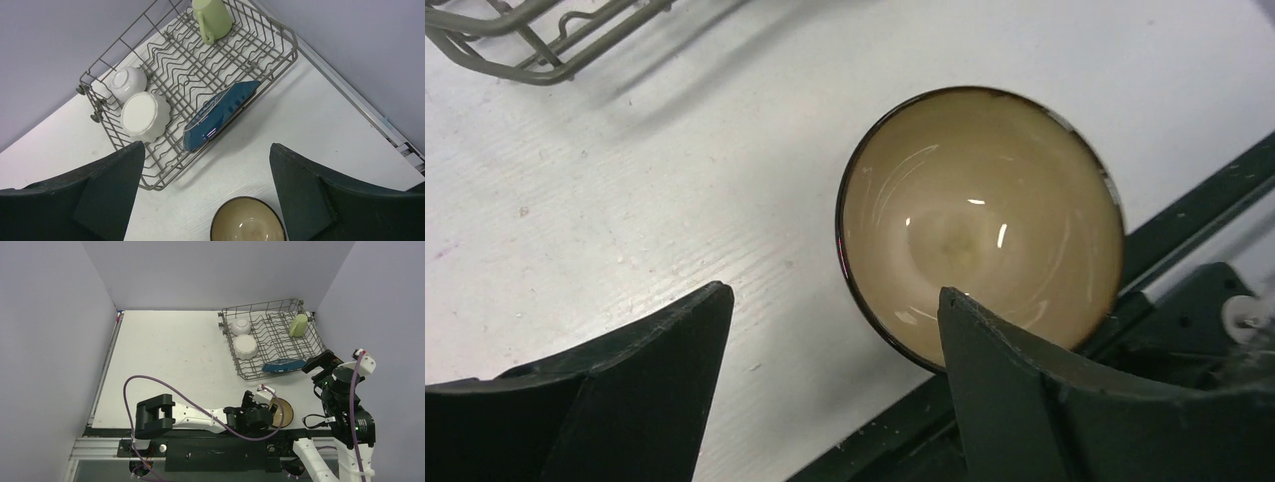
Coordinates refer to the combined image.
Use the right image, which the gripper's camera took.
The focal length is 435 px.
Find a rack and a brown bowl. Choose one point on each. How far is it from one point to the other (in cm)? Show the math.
Rack: at (539, 47), depth ~ 23.8 cm
Brown bowl: at (981, 226), depth ~ 23.6 cm
Gap in the image plane ~ 26.4 cm
Depth gap = 23.8 - 23.6 = 0.2 cm
Straight-line distance = sqrt(gap in the image plane**2 + depth gap**2) = sqrt(26.4**2 + 0.2**2) = 26.4 cm
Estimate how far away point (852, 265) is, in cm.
18.4
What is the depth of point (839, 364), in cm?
23.4
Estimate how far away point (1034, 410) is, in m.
0.071
